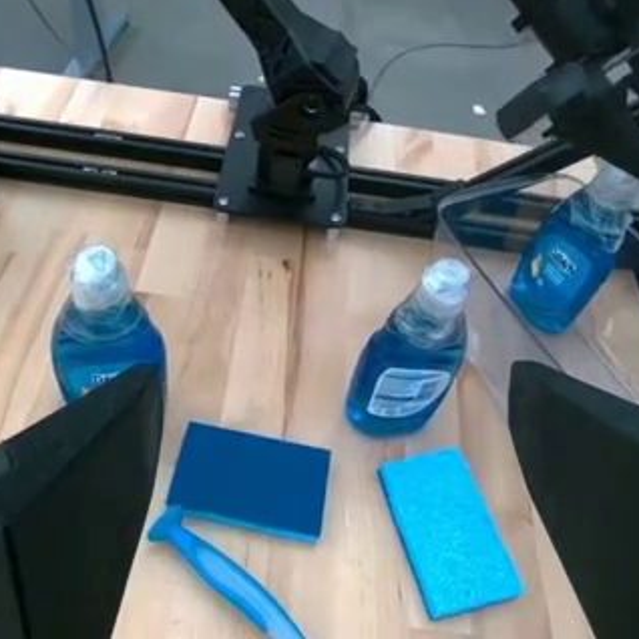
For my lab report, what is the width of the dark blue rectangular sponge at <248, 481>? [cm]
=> I'd estimate 6.2 cm.
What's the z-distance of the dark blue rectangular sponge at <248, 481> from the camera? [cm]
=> It's about 44.3 cm away.
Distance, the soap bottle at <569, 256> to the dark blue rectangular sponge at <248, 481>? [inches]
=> About 12.1 in apart.
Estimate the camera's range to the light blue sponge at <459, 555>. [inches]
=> The camera is 16.6 in from the light blue sponge at <459, 555>.
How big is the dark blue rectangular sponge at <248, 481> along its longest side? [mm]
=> 103 mm.
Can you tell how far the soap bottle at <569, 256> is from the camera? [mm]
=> I'd estimate 521 mm.
